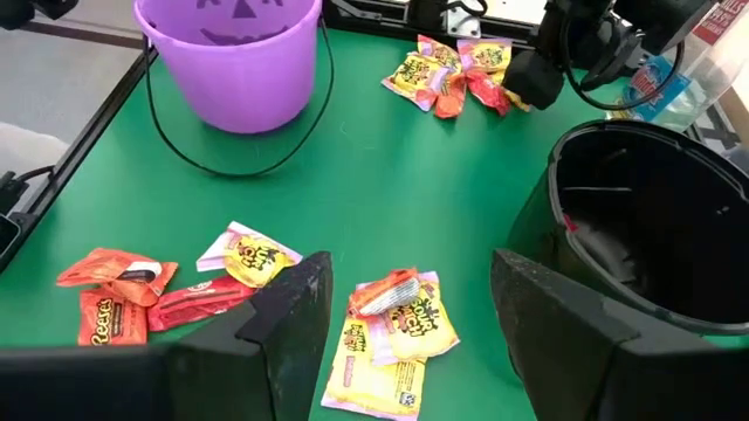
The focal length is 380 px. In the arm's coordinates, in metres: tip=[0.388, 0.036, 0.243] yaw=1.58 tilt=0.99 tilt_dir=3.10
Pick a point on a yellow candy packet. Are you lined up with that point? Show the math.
Yellow candy packet: pixel (372, 391)
Where the gripper would land if lowered vertically: (360, 407)
Offset right in the image ≈ 0.009 m
Offset up in the image ≈ 0.012 m
Image right, in the arm's axes = (cos(yaw), sin(yaw)) = (cos(1.58), sin(1.58)) = (-0.009, 1.000)
Image up, in the arm's axes = (-sin(yaw), cos(yaw)) = (-1.000, -0.009)
Move = offset right · image right + offset up · image up = 0.009 · (-0.009, 1.000) + 0.012 · (-1.000, -0.009) = (-0.012, 0.009) m
Goal = tip + move = (0.388, 0.036) + (-0.012, 0.009) = (0.376, 0.045) m
Distance to move = √((-0.012)² + 0.009²) = 0.015 m
Lined up (within 0.02 m)? 0.015 < 0.02, so yes
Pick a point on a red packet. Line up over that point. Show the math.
Red packet: pixel (185, 305)
Where the gripper would land if lowered vertically: (360, 407)
Offset right in the image ≈ -0.150 m
Offset up in the image ≈ 0.071 m
Image right, in the arm's axes = (cos(yaw), sin(yaw)) = (cos(1.58), sin(1.58)) = (-0.009, 1.000)
Image up, in the arm's axes = (-sin(yaw), cos(yaw)) = (-1.000, -0.009)
Move = offset right · image right + offset up · image up = -0.150 · (-0.009, 1.000) + 0.071 · (-1.000, -0.009) = (-0.070, -0.151) m
Goal = tip + move = (0.388, 0.036) + (-0.070, -0.151) = (0.318, -0.115) m
Distance to move = √((-0.070)² + (-0.151)²) = 0.166 m
Lined up before the move (within 0.02 m)? 0.166 ≥ 0.02, so no
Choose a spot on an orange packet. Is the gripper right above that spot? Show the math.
Orange packet: pixel (129, 274)
Where the gripper would land if lowered vertically: (360, 407)
Offset right in the image ≈ -0.199 m
Offset up in the image ≈ 0.093 m
Image right, in the arm's axes = (cos(yaw), sin(yaw)) = (cos(1.58), sin(1.58)) = (-0.009, 1.000)
Image up, in the arm's axes = (-sin(yaw), cos(yaw)) = (-1.000, -0.009)
Move = offset right · image right + offset up · image up = -0.199 · (-0.009, 1.000) + 0.093 · (-1.000, -0.009) = (-0.091, -0.200) m
Goal = tip + move = (0.388, 0.036) + (-0.091, -0.200) = (0.297, -0.164) m
Distance to move = √((-0.091)² + (-0.200)²) = 0.220 m
Lined up (within 0.02 m)? 0.220 ≥ 0.02, so no
